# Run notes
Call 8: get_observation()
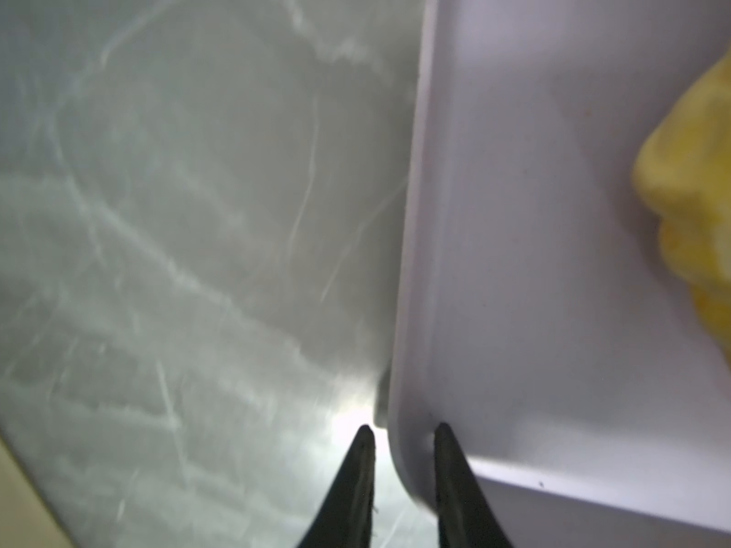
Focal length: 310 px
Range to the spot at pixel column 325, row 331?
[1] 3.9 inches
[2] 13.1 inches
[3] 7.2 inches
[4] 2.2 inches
1
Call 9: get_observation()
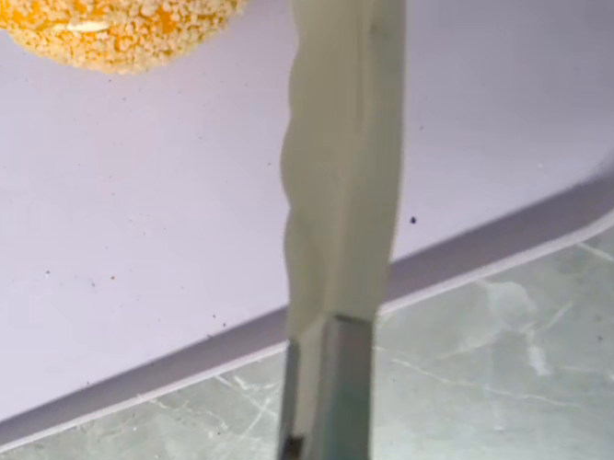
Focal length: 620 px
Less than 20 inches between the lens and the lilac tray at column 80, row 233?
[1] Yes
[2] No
1
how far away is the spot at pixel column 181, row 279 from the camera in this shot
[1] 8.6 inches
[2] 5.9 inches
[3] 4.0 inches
1
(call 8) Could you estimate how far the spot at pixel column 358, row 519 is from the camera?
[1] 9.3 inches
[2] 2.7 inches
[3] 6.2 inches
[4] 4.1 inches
2
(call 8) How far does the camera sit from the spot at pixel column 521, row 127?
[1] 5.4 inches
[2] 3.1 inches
2
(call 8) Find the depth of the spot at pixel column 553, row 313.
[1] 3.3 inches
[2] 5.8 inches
1
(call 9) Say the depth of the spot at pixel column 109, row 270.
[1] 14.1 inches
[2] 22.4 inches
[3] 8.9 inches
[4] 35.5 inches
3
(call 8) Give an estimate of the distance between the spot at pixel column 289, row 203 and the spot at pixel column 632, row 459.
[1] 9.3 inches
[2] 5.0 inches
2
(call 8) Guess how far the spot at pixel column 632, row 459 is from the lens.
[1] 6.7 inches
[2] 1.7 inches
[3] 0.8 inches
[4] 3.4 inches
4
